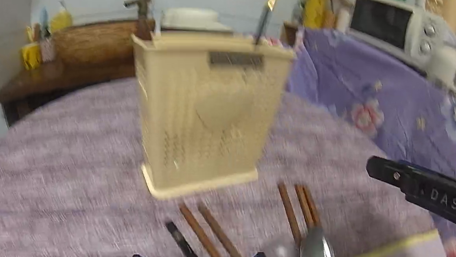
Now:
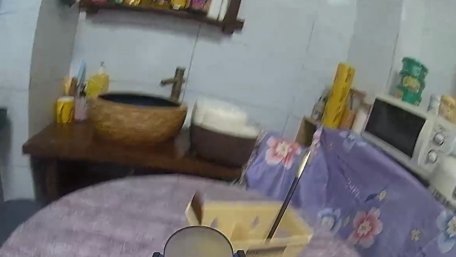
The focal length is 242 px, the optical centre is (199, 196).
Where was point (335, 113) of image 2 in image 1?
[316, 14]
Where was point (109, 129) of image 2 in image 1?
[75, 53]
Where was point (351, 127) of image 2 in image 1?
[335, 27]
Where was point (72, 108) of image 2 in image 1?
[39, 52]
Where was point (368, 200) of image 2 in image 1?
[363, 91]
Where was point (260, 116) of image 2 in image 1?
[236, 24]
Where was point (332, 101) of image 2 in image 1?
[310, 4]
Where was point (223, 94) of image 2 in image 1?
[193, 7]
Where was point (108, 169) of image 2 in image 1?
hidden
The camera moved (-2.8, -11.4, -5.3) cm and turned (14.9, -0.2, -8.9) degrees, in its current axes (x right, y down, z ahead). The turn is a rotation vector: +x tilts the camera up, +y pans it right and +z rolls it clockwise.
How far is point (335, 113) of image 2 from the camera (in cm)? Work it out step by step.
Same point in image 1: (316, 14)
Lens distortion: too large to triangulate
Depth by eye: about 104.4 cm
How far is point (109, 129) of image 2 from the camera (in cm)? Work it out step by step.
Same point in image 1: (75, 53)
Lens distortion: too large to triangulate
Depth by eye: about 75.8 cm
